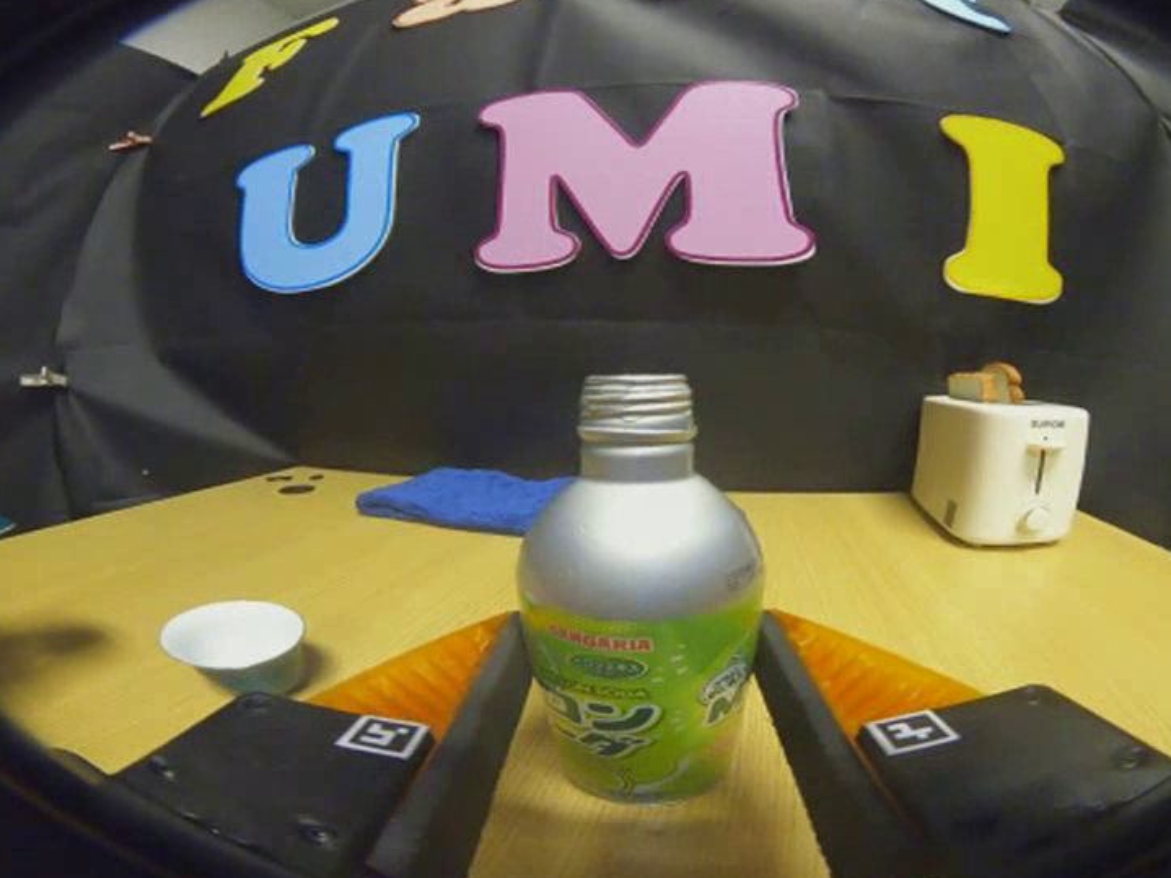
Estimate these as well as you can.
1. Where along the depth axis is the bottle near <640, 551>, counting from the camera?
a: 4.2 inches
b: 1.1 inches
c: 2.1 inches
a
2. Not the length, the width: how wide is the bottle near <640, 551>?
a: 2.4 inches
b: 4.7 inches
a
3. From the camera, how far is the blue towel near <460, 497>?
a: 34.8 inches
b: 56.2 inches
c: 21.5 inches
c
